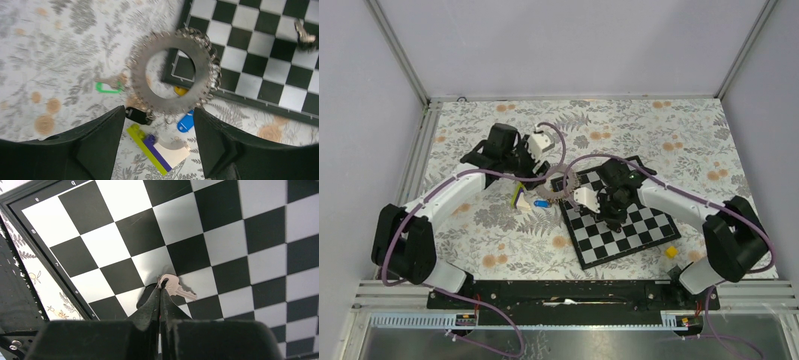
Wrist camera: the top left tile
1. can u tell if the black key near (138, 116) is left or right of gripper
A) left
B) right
A)
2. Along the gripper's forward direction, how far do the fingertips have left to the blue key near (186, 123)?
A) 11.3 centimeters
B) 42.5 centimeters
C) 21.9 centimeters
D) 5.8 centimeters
D)
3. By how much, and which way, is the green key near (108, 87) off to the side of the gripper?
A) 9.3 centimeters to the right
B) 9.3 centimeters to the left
B)
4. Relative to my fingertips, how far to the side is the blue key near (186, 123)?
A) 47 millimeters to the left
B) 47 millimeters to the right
B)
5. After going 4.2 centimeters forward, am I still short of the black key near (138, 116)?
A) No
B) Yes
B)
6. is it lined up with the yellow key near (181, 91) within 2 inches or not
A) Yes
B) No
B)
